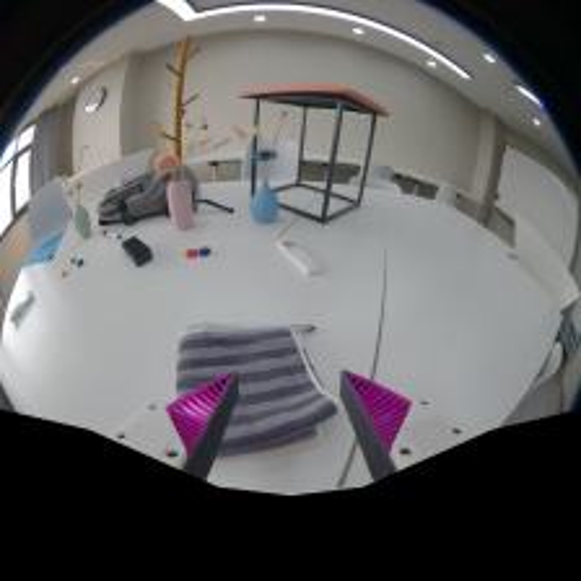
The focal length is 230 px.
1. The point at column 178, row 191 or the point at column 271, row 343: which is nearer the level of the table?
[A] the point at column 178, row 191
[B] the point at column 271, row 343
[B] the point at column 271, row 343
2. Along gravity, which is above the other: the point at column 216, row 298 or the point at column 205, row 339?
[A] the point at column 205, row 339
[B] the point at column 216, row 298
[A] the point at column 205, row 339
